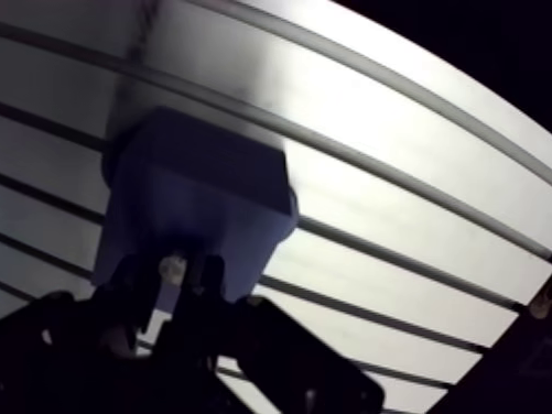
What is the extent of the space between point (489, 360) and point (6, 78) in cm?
207.7

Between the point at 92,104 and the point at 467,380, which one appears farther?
the point at 467,380

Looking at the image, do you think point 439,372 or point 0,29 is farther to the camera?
point 439,372

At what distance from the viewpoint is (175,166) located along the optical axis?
6.49 inches

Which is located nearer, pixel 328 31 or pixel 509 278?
pixel 328 31

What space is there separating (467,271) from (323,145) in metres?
0.14

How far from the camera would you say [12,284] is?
0.28m

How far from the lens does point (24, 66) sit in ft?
0.68

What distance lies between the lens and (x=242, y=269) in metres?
0.18

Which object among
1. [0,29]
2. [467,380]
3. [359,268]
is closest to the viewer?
[0,29]

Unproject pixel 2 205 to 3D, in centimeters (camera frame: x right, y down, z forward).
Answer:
(-19.0, -0.2, 25.0)

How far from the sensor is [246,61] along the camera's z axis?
212 mm

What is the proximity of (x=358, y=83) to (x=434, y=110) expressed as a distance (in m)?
0.05

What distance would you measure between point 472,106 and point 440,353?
0.20m

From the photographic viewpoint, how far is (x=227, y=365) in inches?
12.36

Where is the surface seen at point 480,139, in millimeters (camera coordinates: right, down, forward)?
(124, -41, 232)

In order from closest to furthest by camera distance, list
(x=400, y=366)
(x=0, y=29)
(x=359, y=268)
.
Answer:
(x=0, y=29), (x=359, y=268), (x=400, y=366)

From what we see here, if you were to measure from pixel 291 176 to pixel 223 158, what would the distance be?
6.2 centimetres

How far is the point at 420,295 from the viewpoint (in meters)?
0.28

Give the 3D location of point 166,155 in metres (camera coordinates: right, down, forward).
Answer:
(-0.045, -0.021, 0.169)

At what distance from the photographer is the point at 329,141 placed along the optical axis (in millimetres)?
240

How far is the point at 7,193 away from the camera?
0.24 m

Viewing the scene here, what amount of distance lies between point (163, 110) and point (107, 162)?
0.05 meters
